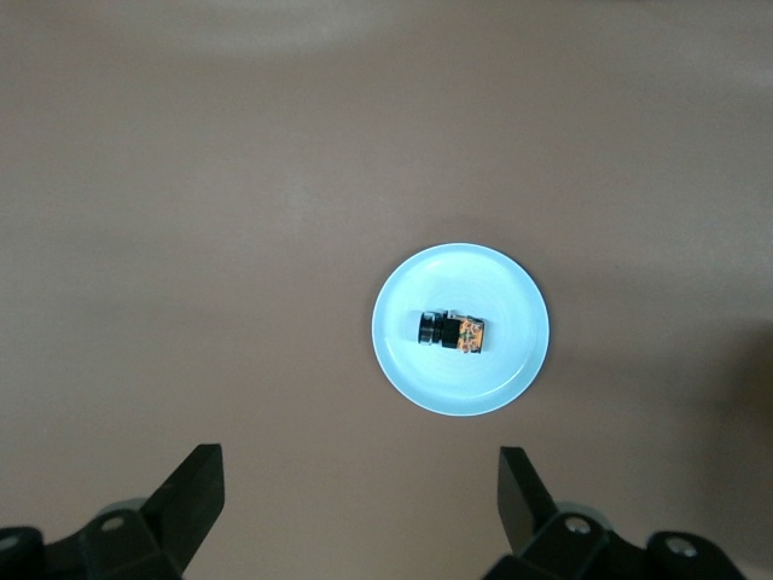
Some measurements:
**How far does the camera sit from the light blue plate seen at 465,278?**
It's 19.7 inches away.

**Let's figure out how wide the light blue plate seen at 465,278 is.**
Maybe 7.3 inches.

